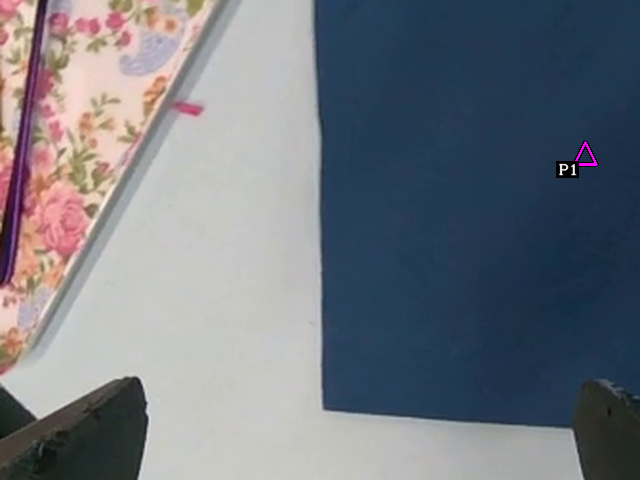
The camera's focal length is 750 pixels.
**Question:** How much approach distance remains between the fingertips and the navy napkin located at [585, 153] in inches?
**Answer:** about 5.7 inches

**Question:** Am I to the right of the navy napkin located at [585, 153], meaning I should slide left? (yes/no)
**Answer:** no

